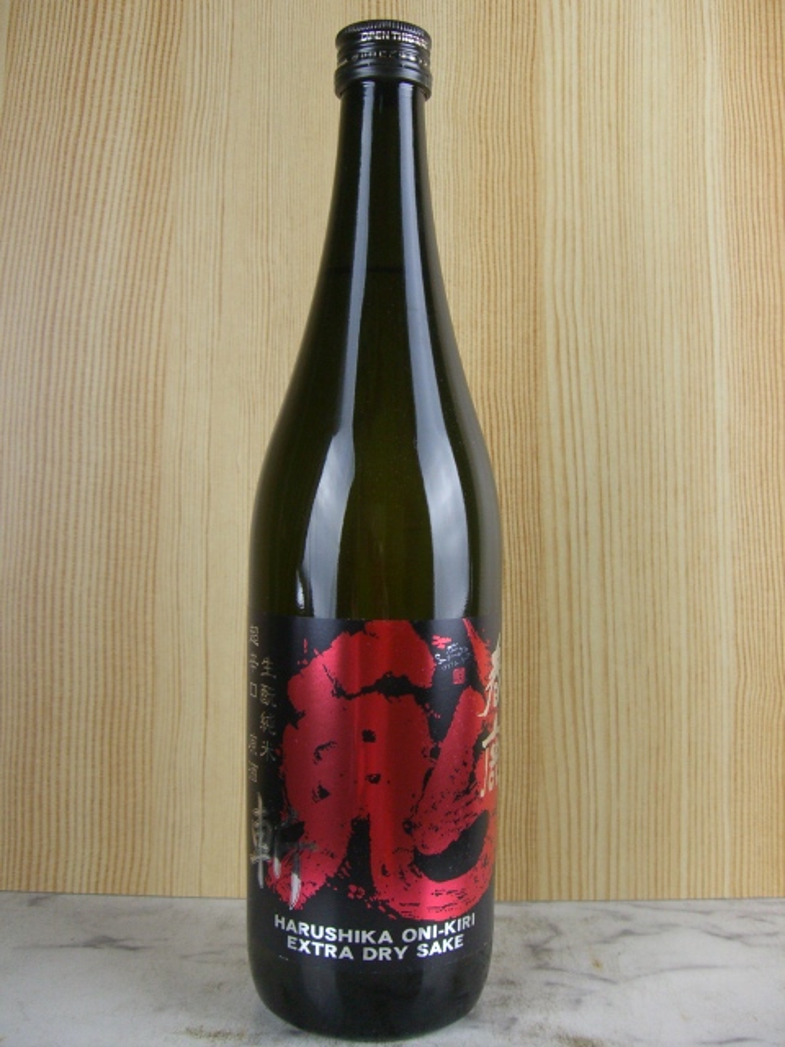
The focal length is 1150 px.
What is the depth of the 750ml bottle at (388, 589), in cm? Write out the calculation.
Endpoints: (376, 19), (369, 1038)
Real span: about 31.2 cm
Span in the image = sqrt((376 - 369)^2 + (1038 - 19)^2) = 1019 px
Depth = focal length * real span / span in the image = 1150 * 31.2 / 1019 = 35.2 cm
